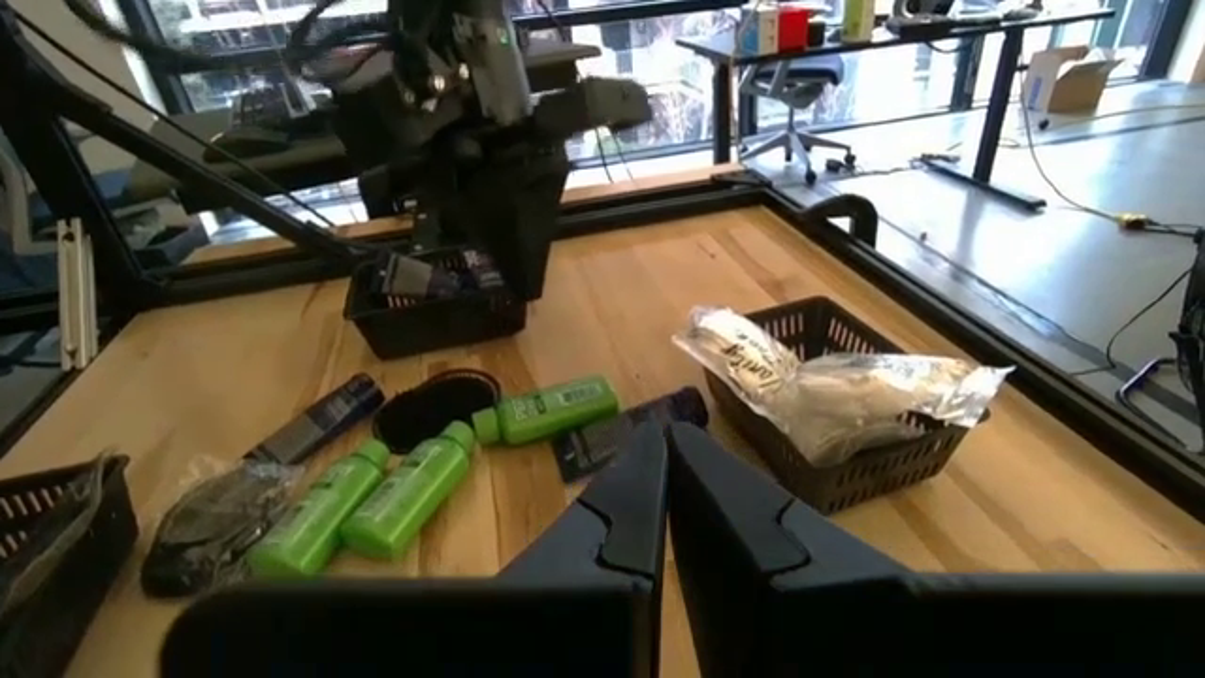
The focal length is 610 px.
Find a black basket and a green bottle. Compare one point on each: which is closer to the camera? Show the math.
Black basket: pixel (44, 628), depth ~ 28.7 cm
Green bottle: pixel (383, 526), depth ~ 33.1 cm
Comparison: 28.7 < 33.1
Closer: black basket
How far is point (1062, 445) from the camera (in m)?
0.370
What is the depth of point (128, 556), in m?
0.354
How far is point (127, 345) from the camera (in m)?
0.582
